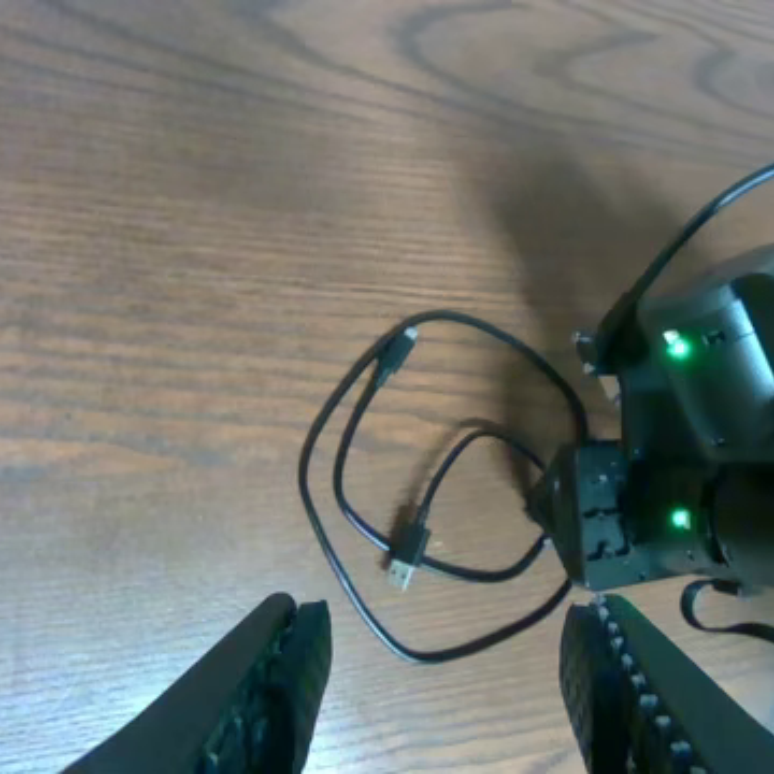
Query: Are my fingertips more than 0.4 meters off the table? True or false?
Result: false
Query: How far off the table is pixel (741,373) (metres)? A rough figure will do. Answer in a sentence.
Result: It's 0.20 meters up.
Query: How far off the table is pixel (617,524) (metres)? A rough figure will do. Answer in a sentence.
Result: It's 0.10 meters up.
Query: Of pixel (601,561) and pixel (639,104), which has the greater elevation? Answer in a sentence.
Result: Pixel (601,561) is higher.
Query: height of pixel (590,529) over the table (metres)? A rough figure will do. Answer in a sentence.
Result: It's 0.10 meters up.
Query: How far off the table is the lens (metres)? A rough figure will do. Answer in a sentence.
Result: The camera is at 0.36 meters.
